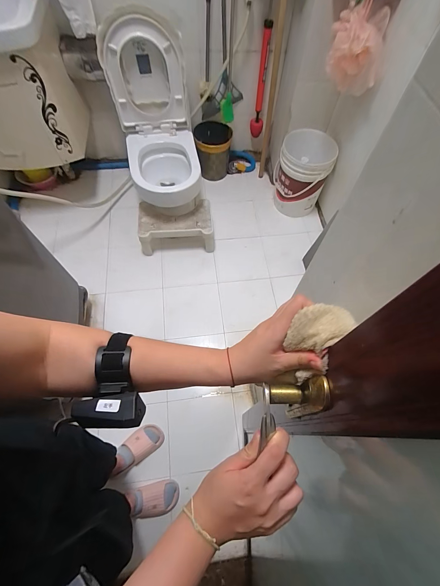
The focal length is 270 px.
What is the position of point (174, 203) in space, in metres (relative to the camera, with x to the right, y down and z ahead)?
(-0.221, -0.437, 1.399)

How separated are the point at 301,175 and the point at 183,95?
28.51 inches

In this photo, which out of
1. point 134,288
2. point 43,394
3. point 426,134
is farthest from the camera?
point 134,288

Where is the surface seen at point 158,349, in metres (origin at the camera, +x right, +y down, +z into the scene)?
(-0.072, 0.069, 0.319)

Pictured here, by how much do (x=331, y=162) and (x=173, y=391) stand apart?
1456 millimetres

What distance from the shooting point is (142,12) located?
1.147 meters

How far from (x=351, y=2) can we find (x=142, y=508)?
84.36 inches

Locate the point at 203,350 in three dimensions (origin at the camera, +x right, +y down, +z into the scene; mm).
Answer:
(-19, 72, 325)

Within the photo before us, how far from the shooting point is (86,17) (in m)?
1.223

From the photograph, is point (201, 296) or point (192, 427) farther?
point (201, 296)

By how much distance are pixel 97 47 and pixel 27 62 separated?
277 millimetres

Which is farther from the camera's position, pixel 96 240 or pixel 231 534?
pixel 96 240

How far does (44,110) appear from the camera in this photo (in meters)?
1.263

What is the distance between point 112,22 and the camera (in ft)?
3.930

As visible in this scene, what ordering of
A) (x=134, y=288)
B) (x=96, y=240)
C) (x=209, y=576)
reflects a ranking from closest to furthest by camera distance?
1. (x=209, y=576)
2. (x=134, y=288)
3. (x=96, y=240)

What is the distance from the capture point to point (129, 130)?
1.503 meters

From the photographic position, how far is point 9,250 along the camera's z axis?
1.123 meters

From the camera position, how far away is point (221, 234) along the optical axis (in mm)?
1734

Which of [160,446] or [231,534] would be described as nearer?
[231,534]

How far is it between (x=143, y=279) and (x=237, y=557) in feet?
4.486

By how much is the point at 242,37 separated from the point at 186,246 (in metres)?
1.185

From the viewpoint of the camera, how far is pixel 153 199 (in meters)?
1.393

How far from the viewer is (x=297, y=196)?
1.634 m
